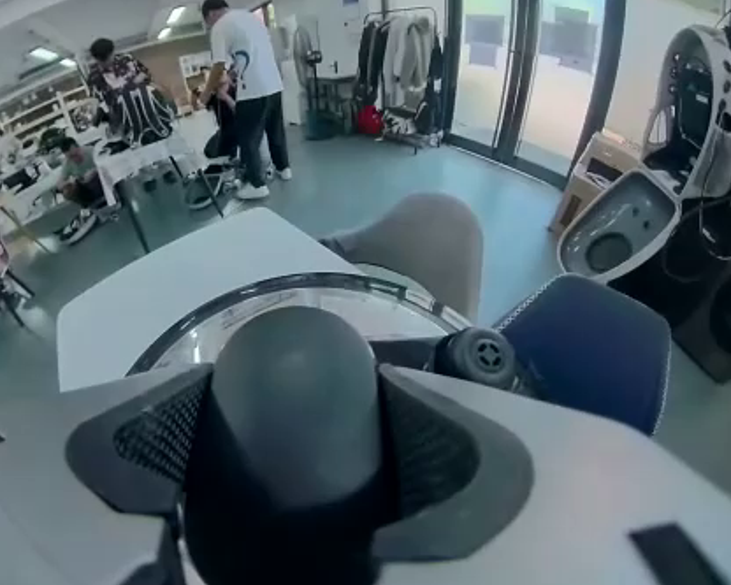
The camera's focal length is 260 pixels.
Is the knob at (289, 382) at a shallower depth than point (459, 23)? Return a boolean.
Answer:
True
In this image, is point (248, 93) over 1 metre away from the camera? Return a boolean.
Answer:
True
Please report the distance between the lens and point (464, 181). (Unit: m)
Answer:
About 2.86 metres.
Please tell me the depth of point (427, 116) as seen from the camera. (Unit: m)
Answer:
About 3.08 metres.
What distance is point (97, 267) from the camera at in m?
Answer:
About 1.59 metres.
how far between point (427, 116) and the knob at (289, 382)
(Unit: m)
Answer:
About 3.87 metres.
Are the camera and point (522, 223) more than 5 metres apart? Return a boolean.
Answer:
False
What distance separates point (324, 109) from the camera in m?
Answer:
About 3.78 metres.
